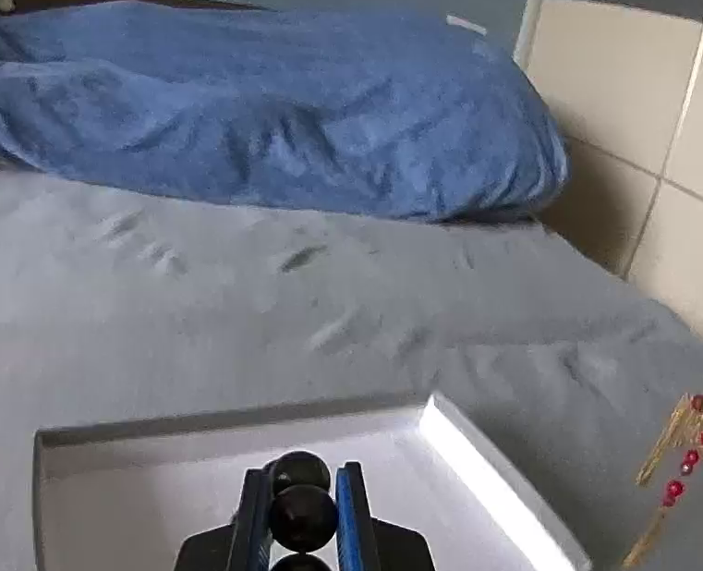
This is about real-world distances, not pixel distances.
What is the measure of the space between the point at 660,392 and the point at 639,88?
50.49 inches

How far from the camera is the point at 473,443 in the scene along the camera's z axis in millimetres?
392

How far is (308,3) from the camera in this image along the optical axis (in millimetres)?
1668

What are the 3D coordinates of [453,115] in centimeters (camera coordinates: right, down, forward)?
(19.9, -33.1, 106.5)

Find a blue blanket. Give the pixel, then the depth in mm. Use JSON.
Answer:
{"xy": [213, 106], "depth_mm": 942}

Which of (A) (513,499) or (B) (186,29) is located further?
(B) (186,29)

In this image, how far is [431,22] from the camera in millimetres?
1282

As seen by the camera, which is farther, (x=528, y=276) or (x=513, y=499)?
(x=528, y=276)

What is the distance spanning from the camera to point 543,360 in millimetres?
620

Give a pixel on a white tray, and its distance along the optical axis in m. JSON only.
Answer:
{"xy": [500, 485], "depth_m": 0.366}

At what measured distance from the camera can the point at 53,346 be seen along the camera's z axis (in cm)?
42.8

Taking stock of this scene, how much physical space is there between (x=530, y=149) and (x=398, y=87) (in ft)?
0.943

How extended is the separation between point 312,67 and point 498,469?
37.31 inches

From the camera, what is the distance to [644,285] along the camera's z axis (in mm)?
1517

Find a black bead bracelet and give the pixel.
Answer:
[301, 517]

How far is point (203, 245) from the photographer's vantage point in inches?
27.15

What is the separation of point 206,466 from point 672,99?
1.625 m

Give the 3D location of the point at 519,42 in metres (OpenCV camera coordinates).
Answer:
(0.652, -0.942, 1.988)

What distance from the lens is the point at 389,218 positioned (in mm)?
1030

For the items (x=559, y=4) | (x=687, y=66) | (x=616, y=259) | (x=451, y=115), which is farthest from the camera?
(x=559, y=4)
